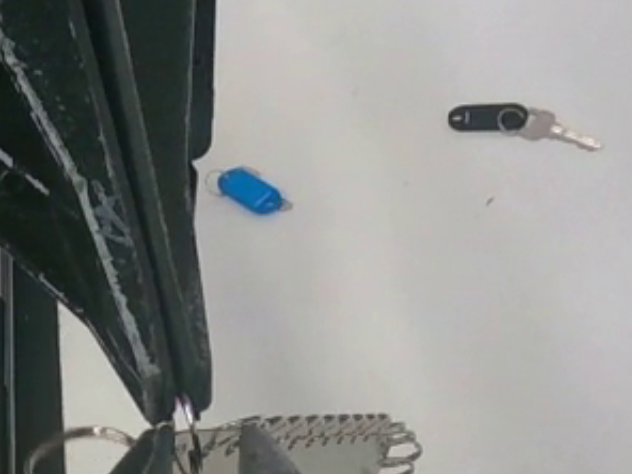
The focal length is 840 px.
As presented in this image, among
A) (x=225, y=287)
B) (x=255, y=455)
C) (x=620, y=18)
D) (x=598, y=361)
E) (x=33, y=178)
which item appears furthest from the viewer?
(x=620, y=18)

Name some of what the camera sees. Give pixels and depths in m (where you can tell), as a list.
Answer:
- chain (334, 438)
- blue-headed key (253, 191): 0.535 m

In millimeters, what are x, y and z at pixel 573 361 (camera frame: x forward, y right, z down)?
(444, 132, 65)

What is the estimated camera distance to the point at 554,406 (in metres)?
0.429

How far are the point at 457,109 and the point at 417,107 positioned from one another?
2.7 centimetres

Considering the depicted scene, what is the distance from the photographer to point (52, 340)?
0.494 metres

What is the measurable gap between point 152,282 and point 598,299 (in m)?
0.369

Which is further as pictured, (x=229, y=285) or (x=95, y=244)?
(x=229, y=285)

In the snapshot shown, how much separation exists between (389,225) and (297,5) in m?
0.226

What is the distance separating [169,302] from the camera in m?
0.144

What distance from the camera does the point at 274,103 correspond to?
23.38 inches

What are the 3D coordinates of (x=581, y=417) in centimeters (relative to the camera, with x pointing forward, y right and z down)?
(42.3, 13.1, 9.0)

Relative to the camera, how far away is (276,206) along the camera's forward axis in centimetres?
53.0

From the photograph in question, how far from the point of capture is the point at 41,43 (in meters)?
0.138

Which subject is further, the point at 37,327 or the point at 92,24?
the point at 37,327

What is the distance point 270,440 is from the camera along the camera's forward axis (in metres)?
0.136

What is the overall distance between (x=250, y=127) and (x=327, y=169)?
0.069 metres

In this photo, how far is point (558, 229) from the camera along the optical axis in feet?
1.631
